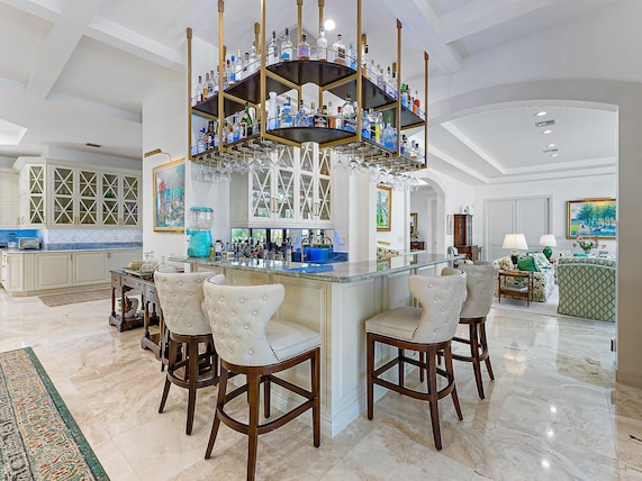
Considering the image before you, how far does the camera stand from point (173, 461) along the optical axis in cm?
174

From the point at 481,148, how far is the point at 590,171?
3.45 m

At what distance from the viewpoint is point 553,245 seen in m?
7.70

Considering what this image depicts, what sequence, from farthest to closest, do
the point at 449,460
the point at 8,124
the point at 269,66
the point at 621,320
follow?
the point at 8,124 > the point at 621,320 > the point at 269,66 > the point at 449,460

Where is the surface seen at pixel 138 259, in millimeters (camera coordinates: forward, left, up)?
(7285, 4093, -418)

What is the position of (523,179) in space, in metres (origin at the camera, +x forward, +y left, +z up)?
(8.83, -5.53, 1.67)

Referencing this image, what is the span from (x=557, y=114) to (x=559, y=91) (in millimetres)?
2400

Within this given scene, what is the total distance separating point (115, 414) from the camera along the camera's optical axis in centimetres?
219

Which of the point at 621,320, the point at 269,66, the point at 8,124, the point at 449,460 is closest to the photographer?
the point at 449,460

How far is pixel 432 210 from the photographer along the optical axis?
10.9m

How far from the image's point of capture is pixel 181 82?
142 inches

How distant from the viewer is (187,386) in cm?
200

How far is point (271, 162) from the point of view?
2860mm

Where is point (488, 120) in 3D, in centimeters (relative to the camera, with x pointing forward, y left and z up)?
(507, -263, 188)

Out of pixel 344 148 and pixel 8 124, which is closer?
pixel 344 148

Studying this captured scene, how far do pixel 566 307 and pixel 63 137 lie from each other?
28.0ft

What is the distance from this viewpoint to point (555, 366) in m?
2.97

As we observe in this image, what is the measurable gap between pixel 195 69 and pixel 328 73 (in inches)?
61.0

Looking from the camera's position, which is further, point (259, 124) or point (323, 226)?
point (323, 226)

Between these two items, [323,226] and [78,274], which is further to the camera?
[78,274]

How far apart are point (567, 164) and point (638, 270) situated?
22.3ft

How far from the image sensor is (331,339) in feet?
6.59

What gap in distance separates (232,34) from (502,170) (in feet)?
25.3
